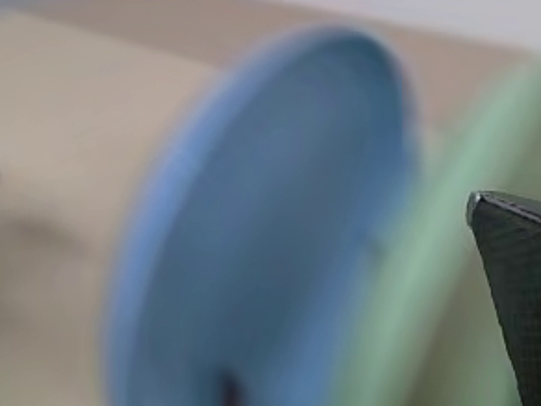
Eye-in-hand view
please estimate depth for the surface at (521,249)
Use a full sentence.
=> The camera sees the surface at (521,249) at a depth of 9.6 cm.
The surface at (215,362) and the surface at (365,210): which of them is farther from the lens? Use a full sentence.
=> Checking the surface at (215,362) against the surface at (365,210), the farther from the camera turns out to be the surface at (365,210).
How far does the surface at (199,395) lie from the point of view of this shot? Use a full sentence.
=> In this image, the depth of the surface at (199,395) is roughly 24.1 cm.
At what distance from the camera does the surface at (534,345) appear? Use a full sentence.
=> From where the picture was taken, the surface at (534,345) is about 9.2 cm away.
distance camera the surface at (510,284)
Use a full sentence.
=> In this image, the depth of the surface at (510,284) is roughly 9.9 cm.
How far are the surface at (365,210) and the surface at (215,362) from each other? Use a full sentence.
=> The distance from the surface at (365,210) to the surface at (215,362) is 9.4 cm.
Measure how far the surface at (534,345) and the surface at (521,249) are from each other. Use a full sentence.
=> distance from the surface at (534,345) to the surface at (521,249) is roughly 1.2 cm
